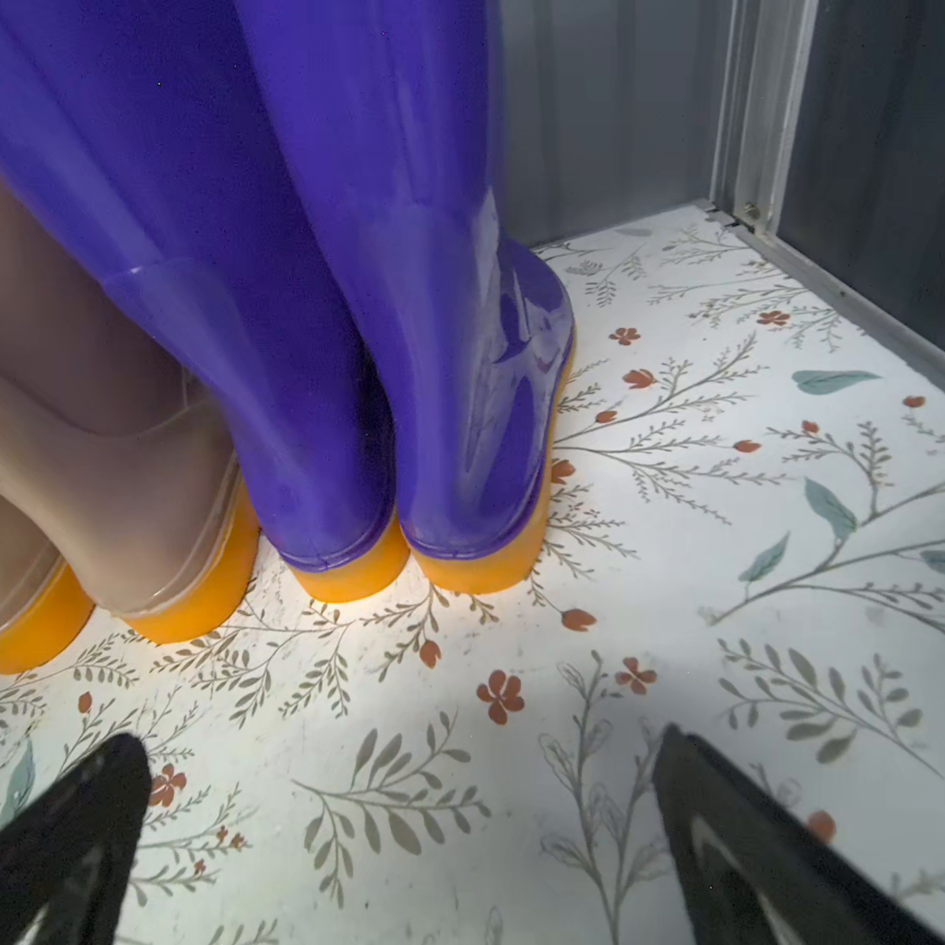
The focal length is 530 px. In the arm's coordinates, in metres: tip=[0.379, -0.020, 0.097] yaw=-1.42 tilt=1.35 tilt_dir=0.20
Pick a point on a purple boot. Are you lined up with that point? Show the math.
Purple boot: at (378, 76)
Going straight down, the gripper lands at: (484, 906)
Gap right in the picture ~ 0.014 m, ignoring height (the point only appears left of the landing spot because of the viewpoint)
Gap up in the picture ~ 0.074 m
Picture right, in the arm's axes = (cos(yaw), sin(yaw)) = (cos(-1.42), sin(-1.42)) = (0.150, -0.989)
Picture up, in the arm's axes = (-sin(yaw), cos(yaw)) = (0.989, 0.150)
Move = gap right * picture right + gap up * picture up = 0.014 * (0.150, -0.989) + 0.074 * (0.989, 0.150) = (0.075, -0.003) m
Goal = tip + move = (0.379, -0.020) + (0.075, -0.003) = (0.454, -0.023) m
Length of the move = sqrt(0.075**2 + (-0.003)**2) = 0.075 m
Lined up (within 0.02 m)? 0.075 >= 0.02, so no
